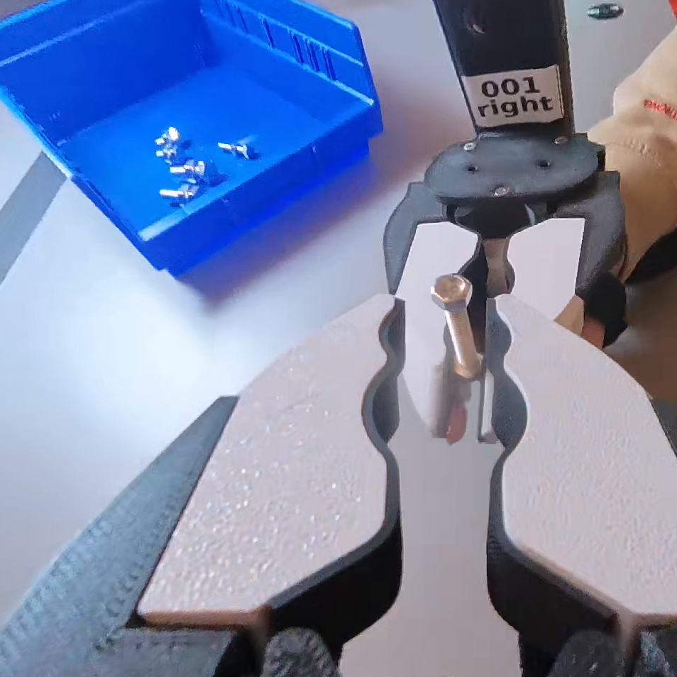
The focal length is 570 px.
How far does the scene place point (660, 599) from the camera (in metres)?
0.06

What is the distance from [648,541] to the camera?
6.4cm

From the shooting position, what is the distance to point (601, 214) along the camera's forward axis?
196 mm

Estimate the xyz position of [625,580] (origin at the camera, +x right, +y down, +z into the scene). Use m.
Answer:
(0.034, 0.028, 0.061)

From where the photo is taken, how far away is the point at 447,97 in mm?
514

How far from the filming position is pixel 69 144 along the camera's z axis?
61.0 centimetres

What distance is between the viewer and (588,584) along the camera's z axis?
2.42 inches

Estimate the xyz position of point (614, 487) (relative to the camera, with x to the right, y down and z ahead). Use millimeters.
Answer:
(39, 21, 72)

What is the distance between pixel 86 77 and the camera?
1.963 ft

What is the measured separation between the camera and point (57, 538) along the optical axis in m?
0.35

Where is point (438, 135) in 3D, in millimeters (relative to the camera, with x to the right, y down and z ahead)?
(95, -174, 482)

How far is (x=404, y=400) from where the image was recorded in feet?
1.09
